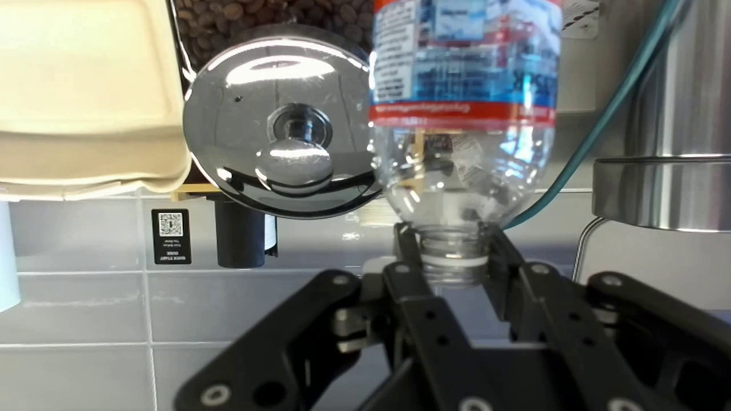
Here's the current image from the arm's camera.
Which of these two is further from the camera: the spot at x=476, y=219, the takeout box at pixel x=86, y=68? the takeout box at pixel x=86, y=68
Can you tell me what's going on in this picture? A black robotic gripper holds a clear plastic bottle by its neck near a tiled surface, with a shiny metal lid, a cream-coloured container and other kitchen-like items around it.
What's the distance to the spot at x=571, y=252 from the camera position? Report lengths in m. 0.552 m
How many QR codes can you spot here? There is one QR code.
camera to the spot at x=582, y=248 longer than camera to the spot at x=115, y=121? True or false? true
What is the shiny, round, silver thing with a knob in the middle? A metal pot lid
